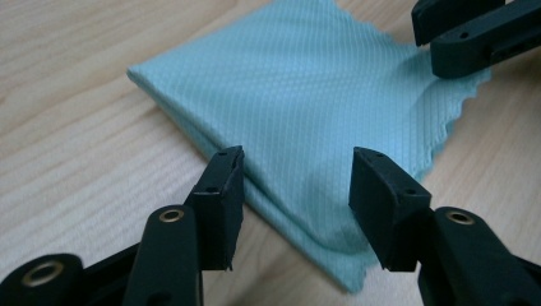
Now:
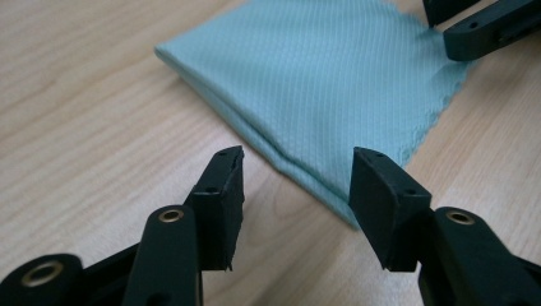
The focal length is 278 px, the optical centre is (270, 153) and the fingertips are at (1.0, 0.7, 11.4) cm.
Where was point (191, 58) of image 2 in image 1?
[170, 85]
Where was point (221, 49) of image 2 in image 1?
[206, 75]
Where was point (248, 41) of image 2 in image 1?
[237, 66]
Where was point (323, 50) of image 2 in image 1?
[319, 79]
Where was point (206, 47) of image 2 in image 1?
[188, 73]
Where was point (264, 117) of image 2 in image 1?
[254, 158]
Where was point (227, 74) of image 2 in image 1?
[212, 106]
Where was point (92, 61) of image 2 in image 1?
[53, 78]
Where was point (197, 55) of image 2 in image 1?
[177, 82]
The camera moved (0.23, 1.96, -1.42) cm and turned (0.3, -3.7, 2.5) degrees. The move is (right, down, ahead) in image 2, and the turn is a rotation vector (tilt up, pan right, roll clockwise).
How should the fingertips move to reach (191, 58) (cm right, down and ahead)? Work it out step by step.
In image 1: (170, 85)
Lens distortion: small
With the camera's turn undone = (170, 85) rotated by (-0.3, 3.7, -2.5) degrees = (187, 92)
Disparity in y = 92 − 58 = 34 px
Pixels from centre = 92 − 153 = -61 px
Depth = (focal length × move down − pixels from centre × move ahead) ÷ disparity = (278 × 1.96 − (-61) × (-1.42)) ÷ 34 = (544.88 − 86.62) ÷ 34 = 458.26 ÷ 34 = 13.5 cm
Right of the camera = (x − centre x) × depth ÷ focal length = (191 − 270) × 13.5 ÷ 278 = -3.8 cm
Down from the camera = (y − centre y) × depth ÷ focal length = (58 − 153) × 13.5 ÷ 278 = -4.6 cm
Offset = (right, down, depth) − fingertips = (-3.8, -4.6, 13.5) − (1.0, 0.7, 11.4) = (-4.8, -5.3, 2.1) cm
Would the fingertips close on that exact spot? no
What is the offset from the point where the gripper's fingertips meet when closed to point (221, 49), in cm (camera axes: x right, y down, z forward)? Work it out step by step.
In image 1: (206, 75)
Lens distortion: small
With the camera's turn undone = (206, 75) rotated by (-0.3, 3.7, -2.5) degrees = (221, 80)
Disparity in y = 80 − 49 = 31 px
Pixels from centre = 80 − 153 = -73 px
Depth = (focal length × move down − pixels from centre × move ahead) ÷ disparity = (278 × 1.96 − (-73) × (-1.42)) ÷ 31 = (544.88 − 103.66) ÷ 31 = 441.22 ÷ 31 = 14.2 cm
Right of the camera = (x − centre x) × depth ÷ focal length = (221 − 270) × 14.2 ÷ 278 = -2.5 cm
Down from the camera = (y − centre y) × depth ÷ focal length = (49 − 153) × 14.2 ÷ 278 = -5.3 cm
Offset = (right, down, depth) − fingertips = (-2.5, -5.3, 14.2) − (1.0, 0.7, 11.4) = (-3.5, -6.0, 2.8) cm
Would the fingertips close on that exact spot? no
